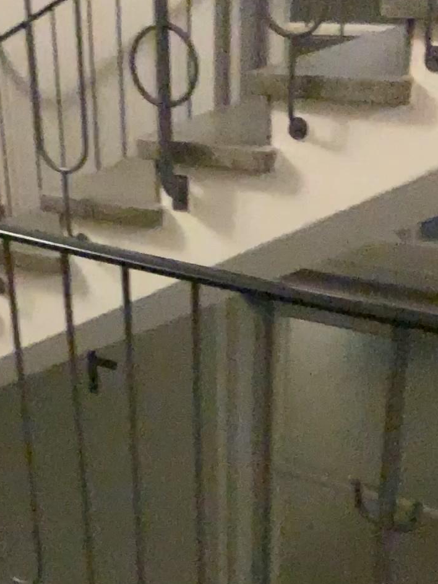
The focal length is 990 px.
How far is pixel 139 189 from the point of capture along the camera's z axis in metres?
2.69

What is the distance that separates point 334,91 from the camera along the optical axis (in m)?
2.15

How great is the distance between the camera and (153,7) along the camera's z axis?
2466mm

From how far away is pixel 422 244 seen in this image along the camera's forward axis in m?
4.27

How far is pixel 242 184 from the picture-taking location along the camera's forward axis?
2.33 m

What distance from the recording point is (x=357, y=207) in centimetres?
226

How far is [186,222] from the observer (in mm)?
2404

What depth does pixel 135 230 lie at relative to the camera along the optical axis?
249cm
